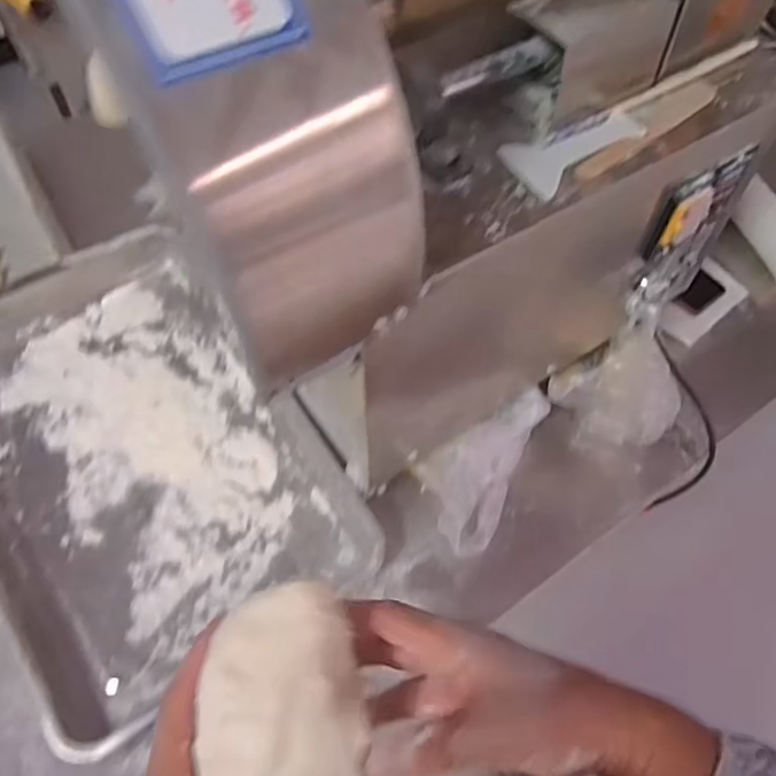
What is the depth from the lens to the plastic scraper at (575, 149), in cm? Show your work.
Opposite edges: (520, 184), (620, 112)
True span across the line of sight ≈ 10.1 cm
Span in pixels = √((620 − 520)² + (184 − 112)²) = 123 px
Focal length ≈ 670 px
Depth = focal length × true span ÷ span in pixels = 670 × 10.1 ÷ 123 = 55.0 cm
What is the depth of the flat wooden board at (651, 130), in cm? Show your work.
Opposite edges: (574, 175), (708, 82)
True span across the line of sight ≈ 14.1 cm
Span in pixels = √((708 − 574)² + (175 − 82)²) = 163 px
Depth = focal length × true span ÷ span in pixels = 670 × 14.1 ÷ 163 = 58.0 cm
